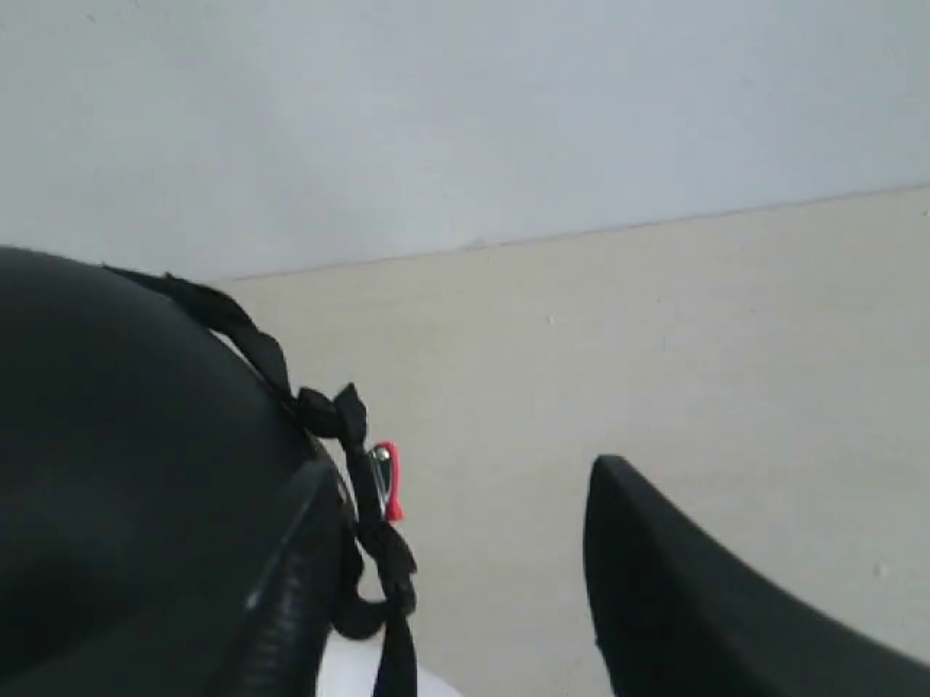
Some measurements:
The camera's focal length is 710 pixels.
| the black helmet at pixel (234, 548) lateral offset from jaws | 27 millimeters to the left |
